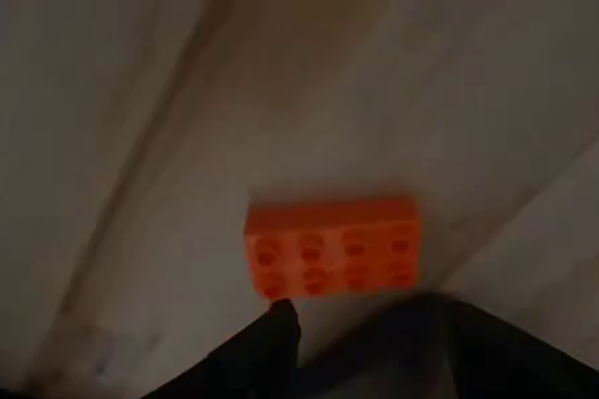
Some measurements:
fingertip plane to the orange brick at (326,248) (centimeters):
5.8
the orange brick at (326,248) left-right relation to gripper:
left
